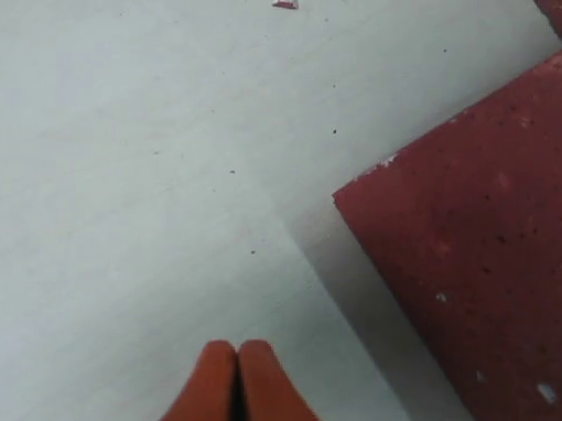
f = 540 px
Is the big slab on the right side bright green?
It's not green, it's dark red with pale specks.

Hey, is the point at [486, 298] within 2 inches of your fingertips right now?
No.

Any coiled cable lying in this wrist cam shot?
No, there's no cable in view.

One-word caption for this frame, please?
Gripper

